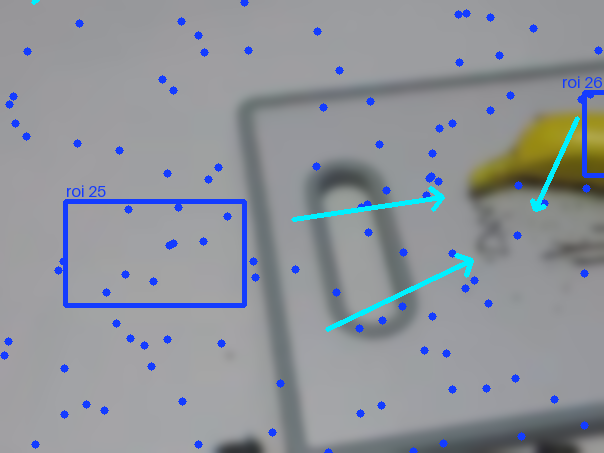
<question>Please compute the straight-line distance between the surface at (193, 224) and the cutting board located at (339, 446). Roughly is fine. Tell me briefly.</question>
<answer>Looks like 14 centimeters.</answer>
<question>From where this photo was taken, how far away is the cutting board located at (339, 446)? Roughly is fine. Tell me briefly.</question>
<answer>About 37 centimeters from the camera.</answer>
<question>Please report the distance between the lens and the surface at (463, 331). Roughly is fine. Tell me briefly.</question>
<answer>Around 40 centimeters.</answer>
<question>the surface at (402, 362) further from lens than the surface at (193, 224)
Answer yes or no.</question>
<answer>No</answer>
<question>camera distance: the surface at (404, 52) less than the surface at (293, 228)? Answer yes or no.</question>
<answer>No</answer>
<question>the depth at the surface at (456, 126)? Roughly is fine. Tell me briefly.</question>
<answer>Looks like 49 centimeters.</answer>
